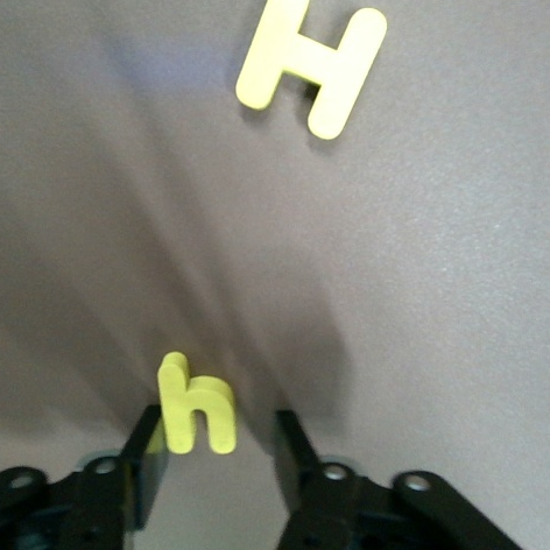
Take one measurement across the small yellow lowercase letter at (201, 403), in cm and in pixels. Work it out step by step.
True span ≈ 2.3 cm
Edge pixels: (161, 403), (234, 403)
Span in the image = 234 - 161 = 73 px
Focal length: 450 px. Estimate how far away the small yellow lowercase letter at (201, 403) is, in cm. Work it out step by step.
Distance = focal length · true span / span in the image = 450 · 2.3 / 73 = 14.2 cm
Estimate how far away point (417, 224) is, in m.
0.13
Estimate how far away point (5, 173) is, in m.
0.13
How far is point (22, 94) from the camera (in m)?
0.12
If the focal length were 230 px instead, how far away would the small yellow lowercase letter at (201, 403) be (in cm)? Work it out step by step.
Distance = focal length · true span / span in the image = 230 · 2.3 / 73 = 7.2 cm
